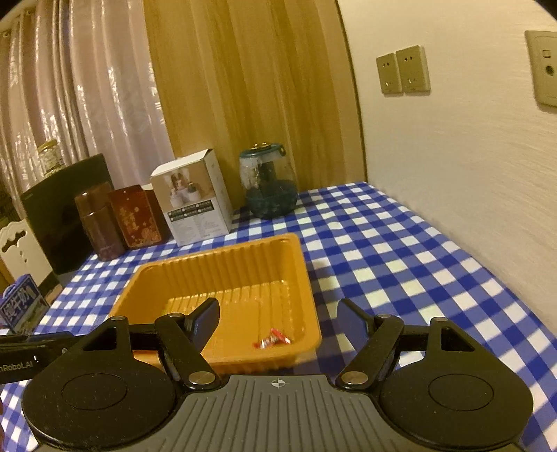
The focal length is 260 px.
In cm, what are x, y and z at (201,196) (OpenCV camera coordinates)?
(-16.4, -9.4, 53.6)

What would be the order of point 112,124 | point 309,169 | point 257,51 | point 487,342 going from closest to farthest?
point 487,342 → point 257,51 → point 309,169 → point 112,124

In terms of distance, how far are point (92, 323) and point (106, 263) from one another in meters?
0.251

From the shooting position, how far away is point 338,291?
35.1cm

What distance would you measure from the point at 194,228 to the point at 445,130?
53.8 cm

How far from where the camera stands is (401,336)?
7.9 cm

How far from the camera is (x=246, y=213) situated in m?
0.666

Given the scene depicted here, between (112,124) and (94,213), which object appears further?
(112,124)

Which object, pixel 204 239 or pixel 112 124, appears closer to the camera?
pixel 204 239

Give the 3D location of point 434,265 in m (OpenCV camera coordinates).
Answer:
(0.236, 0.039, 0.343)

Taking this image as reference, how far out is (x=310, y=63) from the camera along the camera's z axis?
54.9 centimetres

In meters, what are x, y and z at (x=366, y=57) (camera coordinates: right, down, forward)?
(0.208, -0.430, 0.474)

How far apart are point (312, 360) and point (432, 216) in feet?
1.178

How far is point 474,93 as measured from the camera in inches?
9.19

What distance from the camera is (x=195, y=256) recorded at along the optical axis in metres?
0.391

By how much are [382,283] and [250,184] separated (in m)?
0.353

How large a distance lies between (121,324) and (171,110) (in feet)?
2.095

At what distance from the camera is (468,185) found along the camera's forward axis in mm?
314

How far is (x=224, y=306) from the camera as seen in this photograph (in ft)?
1.220

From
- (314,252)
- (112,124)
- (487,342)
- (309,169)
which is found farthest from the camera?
(112,124)

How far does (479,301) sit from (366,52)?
0.563 m

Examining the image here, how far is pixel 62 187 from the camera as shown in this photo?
661 millimetres

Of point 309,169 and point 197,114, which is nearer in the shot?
point 197,114
